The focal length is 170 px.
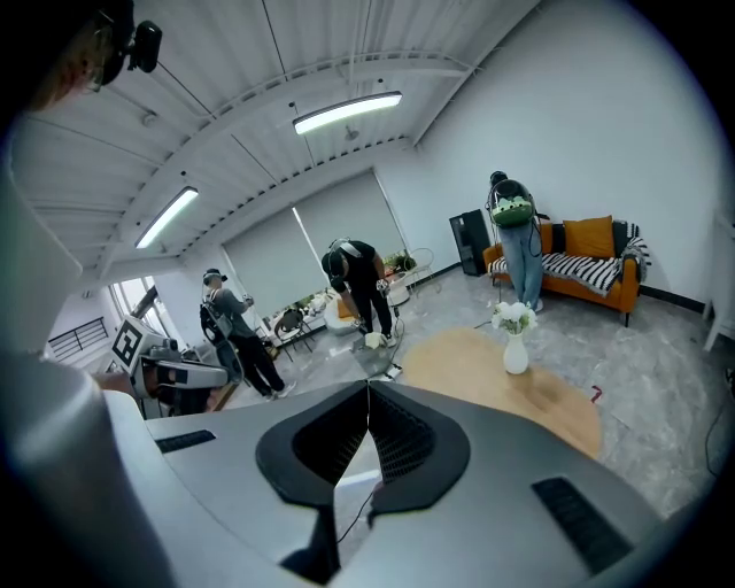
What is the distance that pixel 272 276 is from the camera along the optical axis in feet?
10.676

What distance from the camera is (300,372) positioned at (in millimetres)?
2224

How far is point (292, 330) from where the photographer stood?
9.706 ft

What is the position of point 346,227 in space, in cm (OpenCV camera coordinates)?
(-41.6, -137.1, 322.3)

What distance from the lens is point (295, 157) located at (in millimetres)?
2128

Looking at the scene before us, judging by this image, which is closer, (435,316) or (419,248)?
(435,316)

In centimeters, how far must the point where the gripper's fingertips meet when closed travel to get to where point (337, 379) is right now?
190.5

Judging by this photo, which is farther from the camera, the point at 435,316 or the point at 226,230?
the point at 226,230

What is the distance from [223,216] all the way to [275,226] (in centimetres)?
103.4

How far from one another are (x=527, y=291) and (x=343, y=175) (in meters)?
3.318

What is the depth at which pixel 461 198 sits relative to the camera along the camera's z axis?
257.4cm

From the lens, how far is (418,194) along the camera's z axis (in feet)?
10.050

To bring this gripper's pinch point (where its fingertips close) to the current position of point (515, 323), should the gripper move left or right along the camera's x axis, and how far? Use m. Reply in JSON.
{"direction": "right", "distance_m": 0.520}

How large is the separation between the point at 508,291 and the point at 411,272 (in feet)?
5.483

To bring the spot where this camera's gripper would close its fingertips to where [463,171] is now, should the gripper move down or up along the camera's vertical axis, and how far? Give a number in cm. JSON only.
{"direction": "up", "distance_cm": 208.6}

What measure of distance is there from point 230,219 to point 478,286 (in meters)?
4.515

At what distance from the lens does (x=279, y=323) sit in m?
2.837

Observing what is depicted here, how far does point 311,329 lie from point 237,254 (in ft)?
7.287

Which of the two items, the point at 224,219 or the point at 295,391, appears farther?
the point at 224,219

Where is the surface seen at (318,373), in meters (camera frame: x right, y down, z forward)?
(-0.611, 0.944, 2.028)

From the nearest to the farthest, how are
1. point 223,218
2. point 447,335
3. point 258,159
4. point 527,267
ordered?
point 447,335 < point 527,267 < point 258,159 < point 223,218

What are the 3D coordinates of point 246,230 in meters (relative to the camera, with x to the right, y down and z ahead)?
(-2.444, -1.375, 2.953)

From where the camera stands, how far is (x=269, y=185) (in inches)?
98.78

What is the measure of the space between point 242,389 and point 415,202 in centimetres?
458.5

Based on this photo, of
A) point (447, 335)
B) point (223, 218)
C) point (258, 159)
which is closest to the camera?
point (447, 335)

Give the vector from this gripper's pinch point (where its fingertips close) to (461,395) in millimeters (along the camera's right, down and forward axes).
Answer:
(384, 340, 492)

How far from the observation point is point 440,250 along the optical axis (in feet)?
11.070
